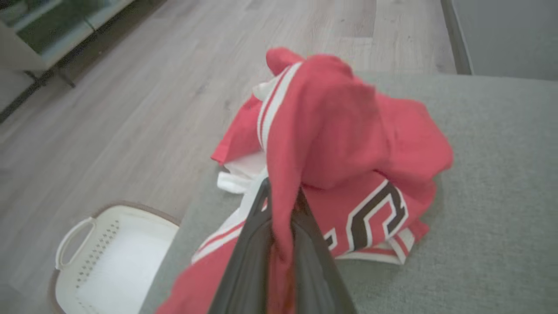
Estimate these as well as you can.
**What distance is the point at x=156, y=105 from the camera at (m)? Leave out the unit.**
0.970

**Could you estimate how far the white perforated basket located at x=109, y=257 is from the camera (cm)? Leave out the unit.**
50.7

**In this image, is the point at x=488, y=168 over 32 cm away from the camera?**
Nope.

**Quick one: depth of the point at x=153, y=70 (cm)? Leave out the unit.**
114.2

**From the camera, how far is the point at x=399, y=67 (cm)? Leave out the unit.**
79.1

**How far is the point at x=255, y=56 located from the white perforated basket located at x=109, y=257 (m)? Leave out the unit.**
0.964

